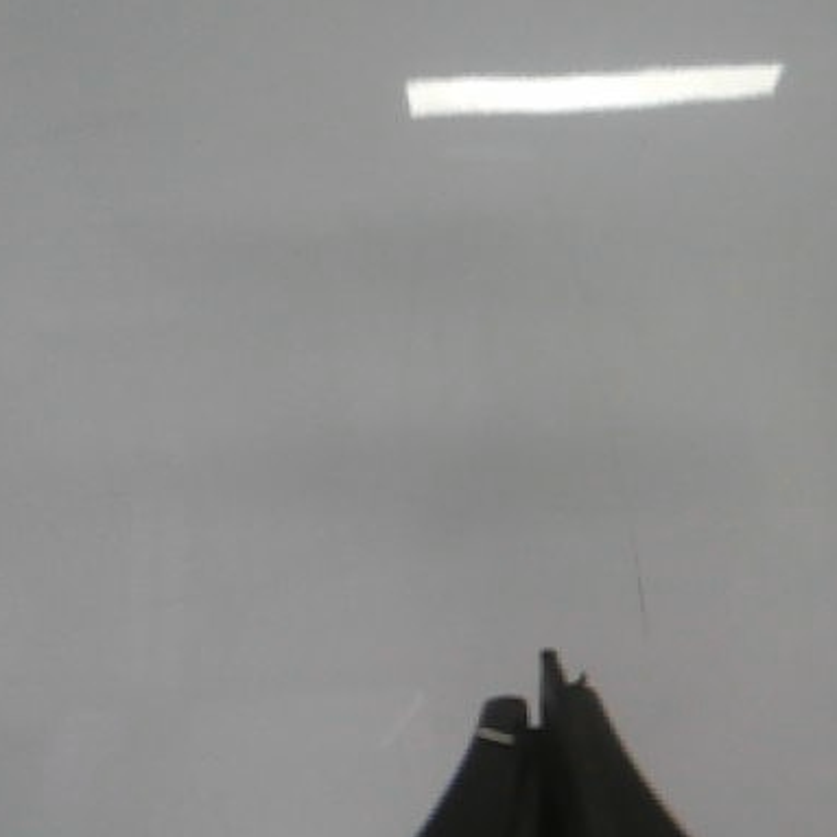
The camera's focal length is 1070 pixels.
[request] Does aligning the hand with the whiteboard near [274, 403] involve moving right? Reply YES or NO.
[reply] NO
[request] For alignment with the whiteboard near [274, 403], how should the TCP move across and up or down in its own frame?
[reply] The gripper should go 95 millimetres left and 38 millimetres down.
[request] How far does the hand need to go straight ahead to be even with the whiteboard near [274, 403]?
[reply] Estimated 271 millimetres.
